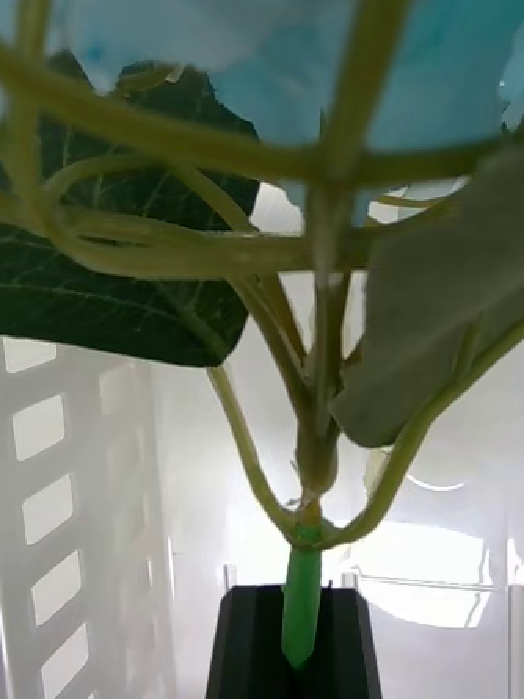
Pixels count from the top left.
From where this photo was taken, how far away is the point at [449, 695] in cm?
23.8 centimeters.
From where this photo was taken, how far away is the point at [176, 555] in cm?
25.7 centimeters.
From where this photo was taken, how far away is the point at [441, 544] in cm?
22.7 centimeters.
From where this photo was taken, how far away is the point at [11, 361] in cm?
17.4 centimeters.
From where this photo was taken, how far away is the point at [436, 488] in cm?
22.3 centimeters.
